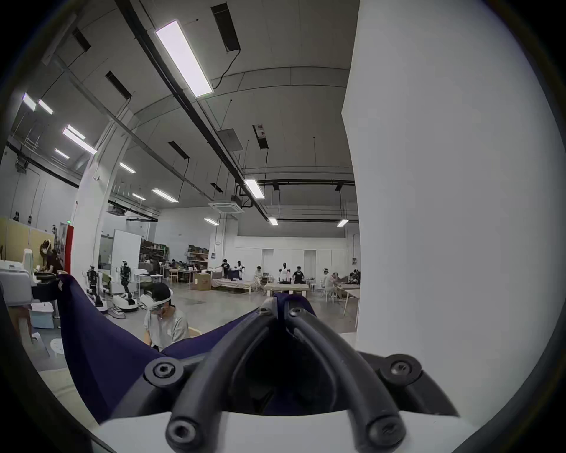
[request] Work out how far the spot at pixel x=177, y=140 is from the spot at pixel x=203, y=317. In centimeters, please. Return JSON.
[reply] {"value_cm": 568}
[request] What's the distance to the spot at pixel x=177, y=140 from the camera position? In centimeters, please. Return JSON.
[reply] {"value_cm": 462}
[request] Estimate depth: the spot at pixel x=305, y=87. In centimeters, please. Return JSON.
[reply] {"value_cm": 304}
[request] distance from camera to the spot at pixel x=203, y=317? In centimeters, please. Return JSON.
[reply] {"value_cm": 357}
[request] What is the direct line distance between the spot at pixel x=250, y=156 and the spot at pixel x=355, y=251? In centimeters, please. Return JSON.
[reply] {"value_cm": 669}
